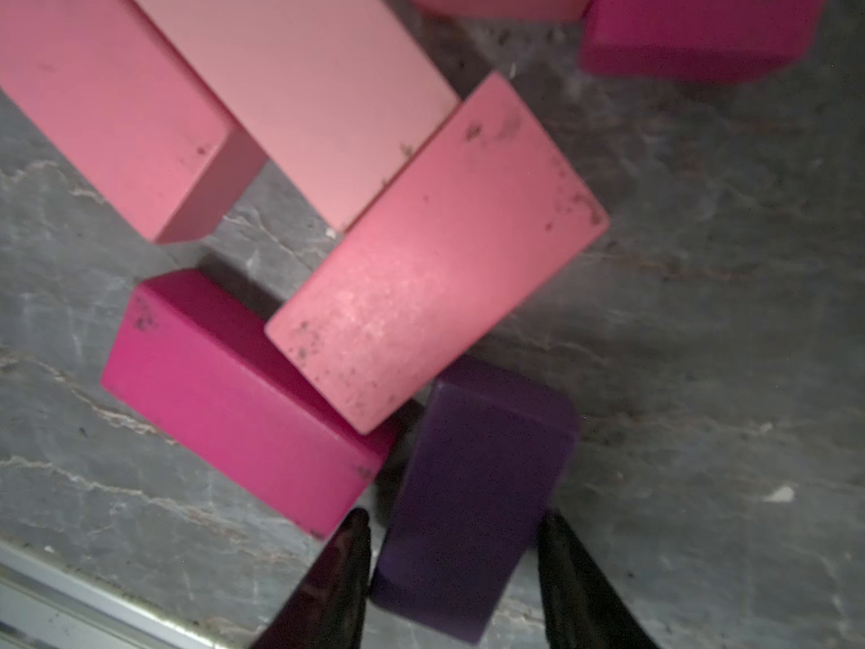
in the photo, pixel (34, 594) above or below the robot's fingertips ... below
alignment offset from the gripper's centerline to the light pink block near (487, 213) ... 0.004 meters right, 0.073 meters up
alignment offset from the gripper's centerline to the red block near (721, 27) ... 0.036 meters right, 0.097 meters up
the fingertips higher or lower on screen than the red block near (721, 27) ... lower
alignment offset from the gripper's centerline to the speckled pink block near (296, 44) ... 0.027 meters left, 0.096 meters up
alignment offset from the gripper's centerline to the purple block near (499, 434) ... 0.007 meters right, 0.034 meters up
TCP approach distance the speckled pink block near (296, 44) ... 0.009 meters
